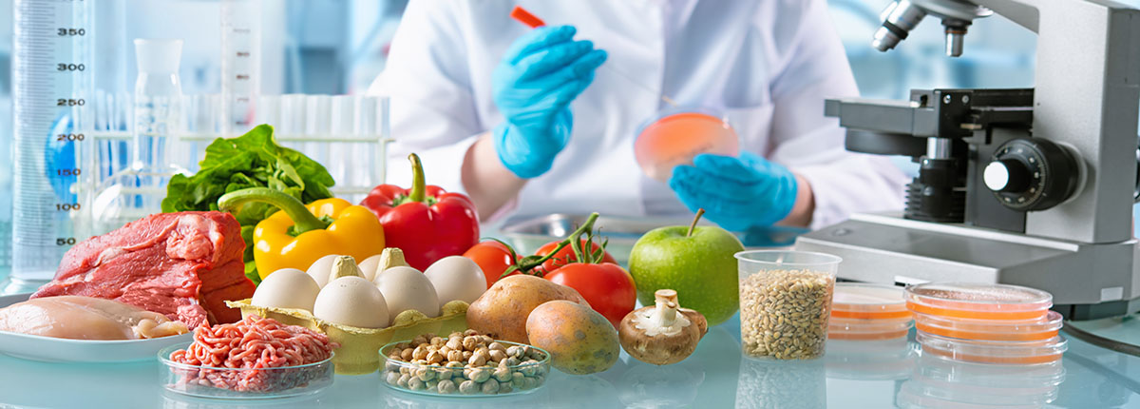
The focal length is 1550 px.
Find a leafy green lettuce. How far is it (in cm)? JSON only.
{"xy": [249, 172], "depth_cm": 115.1}
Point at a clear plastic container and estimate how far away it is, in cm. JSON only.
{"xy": [243, 379], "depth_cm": 81.3}
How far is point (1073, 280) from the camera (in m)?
1.03
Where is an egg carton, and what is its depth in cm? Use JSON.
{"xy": [365, 340], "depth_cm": 85.8}
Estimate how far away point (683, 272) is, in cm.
99.7
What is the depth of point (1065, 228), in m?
1.04
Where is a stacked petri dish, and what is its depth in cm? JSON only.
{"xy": [986, 323], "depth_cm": 92.9}
